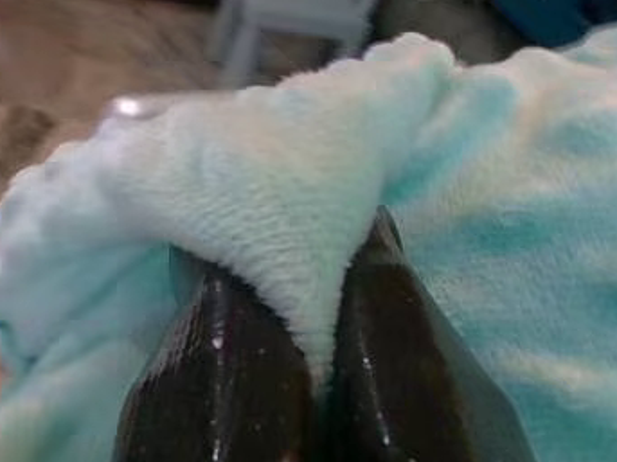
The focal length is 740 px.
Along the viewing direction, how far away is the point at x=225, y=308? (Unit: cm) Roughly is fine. Approximately 7 cm
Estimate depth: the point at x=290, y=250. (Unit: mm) Approximately 71 mm
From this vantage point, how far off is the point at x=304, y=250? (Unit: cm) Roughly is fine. Approximately 7 cm
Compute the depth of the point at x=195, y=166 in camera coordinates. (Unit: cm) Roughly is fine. Approximately 8 cm
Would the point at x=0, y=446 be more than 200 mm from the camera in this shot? No
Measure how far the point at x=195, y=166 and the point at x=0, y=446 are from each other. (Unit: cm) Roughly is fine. Approximately 4 cm
